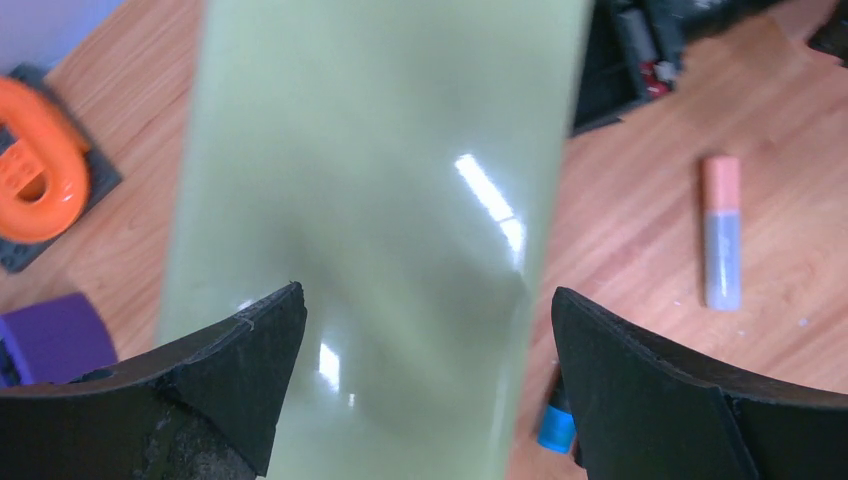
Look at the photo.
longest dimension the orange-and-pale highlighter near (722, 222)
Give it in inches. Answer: 4.6 inches, roughly.
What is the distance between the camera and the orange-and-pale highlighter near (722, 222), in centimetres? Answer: Somewhere near 32.2 centimetres.
